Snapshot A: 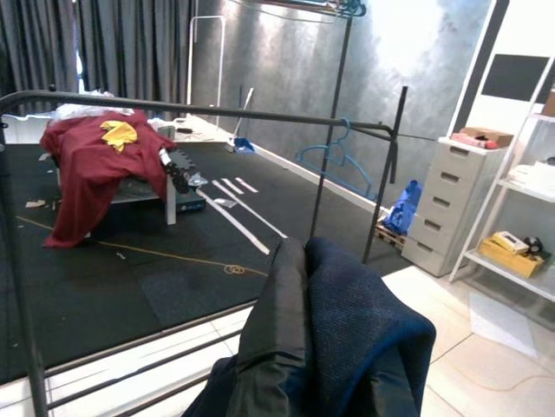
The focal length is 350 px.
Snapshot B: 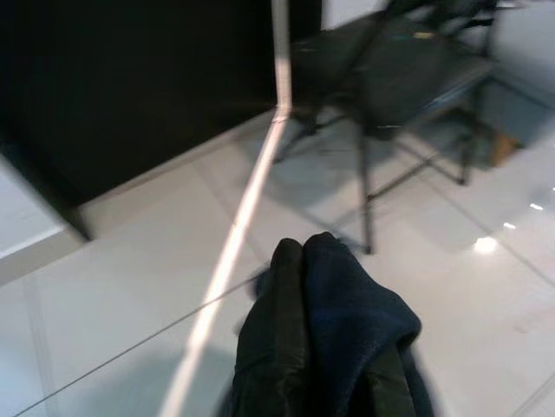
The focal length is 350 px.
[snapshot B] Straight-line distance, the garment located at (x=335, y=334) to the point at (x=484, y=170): 1.19 m.
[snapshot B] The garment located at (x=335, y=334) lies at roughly 0.07 m from the camera.
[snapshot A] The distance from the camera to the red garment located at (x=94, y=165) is 1.54 m.
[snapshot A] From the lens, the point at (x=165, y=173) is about 1.70 m away.
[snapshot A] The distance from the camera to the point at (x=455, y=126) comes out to 2.06 m.
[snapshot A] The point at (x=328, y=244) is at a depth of 0.09 m.
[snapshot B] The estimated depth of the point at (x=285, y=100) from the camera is 1.21 m.
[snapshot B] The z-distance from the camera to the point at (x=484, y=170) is 1.07 m.
